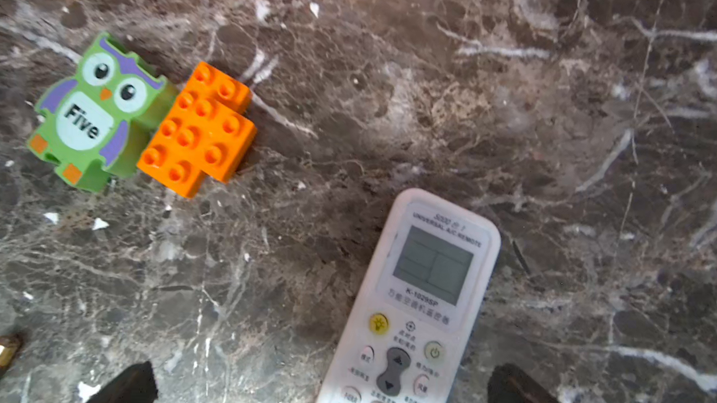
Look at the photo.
Euclidean distance, fingertips → the remote? Measure in inches. Return JSON. -> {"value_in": 2.6}
